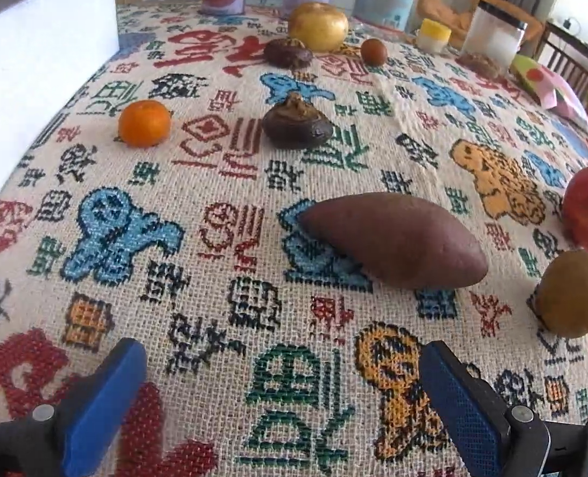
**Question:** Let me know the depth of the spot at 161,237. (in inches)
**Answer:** 5.7 inches.

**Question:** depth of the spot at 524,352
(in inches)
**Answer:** 5.3 inches.

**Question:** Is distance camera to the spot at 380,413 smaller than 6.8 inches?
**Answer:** Yes.

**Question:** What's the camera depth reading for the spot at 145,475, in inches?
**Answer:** 3.3 inches.

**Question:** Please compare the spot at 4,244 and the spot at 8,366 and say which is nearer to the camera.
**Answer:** The spot at 8,366.

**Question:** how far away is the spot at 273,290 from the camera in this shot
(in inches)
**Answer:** 5.4 inches.

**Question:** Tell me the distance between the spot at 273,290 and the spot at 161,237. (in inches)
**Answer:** 2.3 inches.

